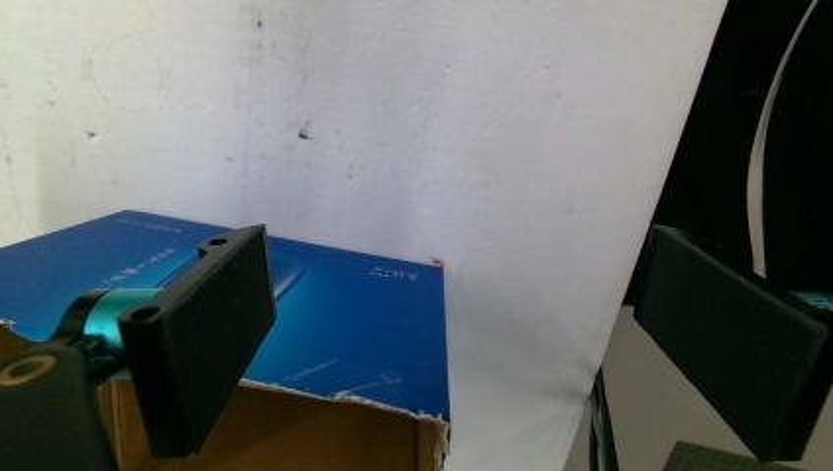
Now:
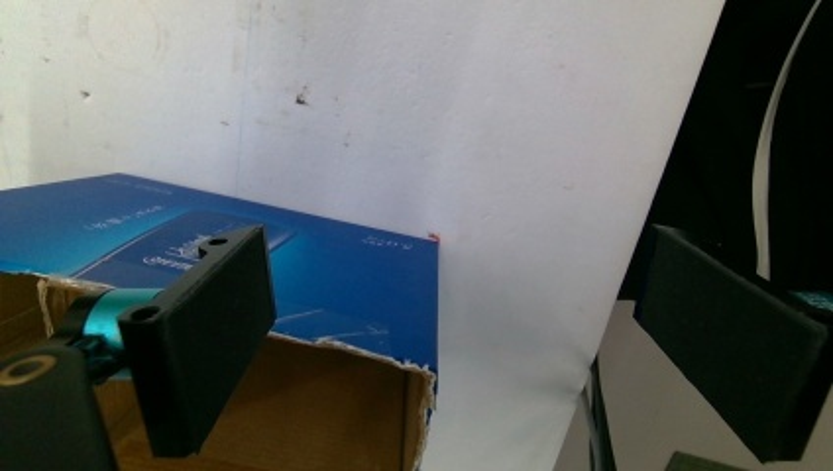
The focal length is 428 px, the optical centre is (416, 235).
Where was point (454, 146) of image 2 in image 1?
[456, 174]
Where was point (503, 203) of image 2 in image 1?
[505, 227]
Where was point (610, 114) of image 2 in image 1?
[607, 139]
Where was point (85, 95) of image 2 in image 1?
[91, 135]
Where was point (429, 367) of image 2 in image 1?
[442, 417]
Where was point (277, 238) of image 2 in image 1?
[288, 276]
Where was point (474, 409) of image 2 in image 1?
[482, 423]
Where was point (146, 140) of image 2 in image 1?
[153, 177]
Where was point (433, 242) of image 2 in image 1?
[437, 267]
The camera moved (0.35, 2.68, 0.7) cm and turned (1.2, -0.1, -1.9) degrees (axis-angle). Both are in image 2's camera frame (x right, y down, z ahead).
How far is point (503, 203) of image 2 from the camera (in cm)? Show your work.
Match in image 1: (505, 227)
Lens distortion: small
Without the rotation = (505, 227) rotated by (-1.2, 0.1, 1.9) degrees = (506, 239)
Shift in y = 239 − 203 = 36 px
Pixels from centre = 239 − 235 = 4 px
Depth = (focal length × move down − pixels from centre × move ahead) / shift = (428 × 2.68 − 4 × 0.7) / 36 = (1147.04 − 2.8) / 36 = 1144.24 / 36 = 31.8 cm
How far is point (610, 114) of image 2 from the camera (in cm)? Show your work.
Match in image 1: (607, 139)
Lens distortion: small
Without the rotation = (607, 139) rotated by (-1.2, 0.1, 1.9) degrees = (610, 155)
Shift in y = 155 − 114 = 41 px
Pixels from centre = 155 − 235 = -80 px
Depth = (focal length × move down − pixels from centre × move ahead) / shift = (428 × 2.68 − (-80) × 0.7) / 41 = (1147.04 − (-56)) / 41 = 1203.04 / 41 = 29.3 cm
